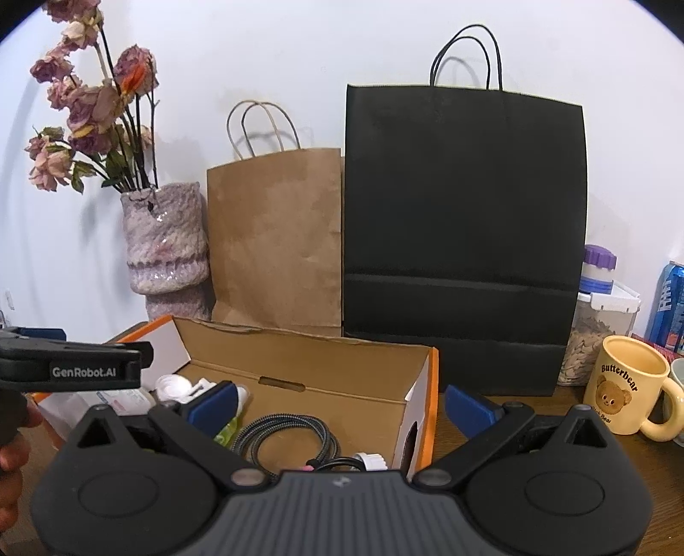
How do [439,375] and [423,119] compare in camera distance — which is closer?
[423,119]

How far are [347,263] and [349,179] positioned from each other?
0.09 metres

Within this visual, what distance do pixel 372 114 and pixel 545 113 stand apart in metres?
0.18

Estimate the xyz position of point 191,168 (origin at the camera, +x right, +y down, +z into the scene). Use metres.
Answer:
(-0.252, -0.232, 0.447)

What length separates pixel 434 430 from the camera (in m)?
0.19

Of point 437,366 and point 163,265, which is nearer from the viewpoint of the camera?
point 437,366

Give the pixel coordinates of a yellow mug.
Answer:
(626, 387)

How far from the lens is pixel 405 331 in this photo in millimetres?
335

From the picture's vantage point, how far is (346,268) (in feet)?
1.08

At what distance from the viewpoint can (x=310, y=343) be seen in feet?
1.08

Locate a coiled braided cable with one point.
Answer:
(287, 434)

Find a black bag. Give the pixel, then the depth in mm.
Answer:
(464, 235), 291 mm

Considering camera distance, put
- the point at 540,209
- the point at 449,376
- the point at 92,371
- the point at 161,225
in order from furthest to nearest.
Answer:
the point at 161,225 > the point at 449,376 > the point at 540,209 > the point at 92,371

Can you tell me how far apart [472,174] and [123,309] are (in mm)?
719

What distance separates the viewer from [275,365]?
1.169 feet

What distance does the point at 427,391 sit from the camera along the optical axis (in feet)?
0.78

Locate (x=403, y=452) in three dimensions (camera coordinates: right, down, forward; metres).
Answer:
(0.046, 0.111, 0.224)

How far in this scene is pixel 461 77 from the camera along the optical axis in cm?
31.8

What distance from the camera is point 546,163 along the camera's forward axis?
241 mm

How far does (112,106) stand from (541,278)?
528 mm
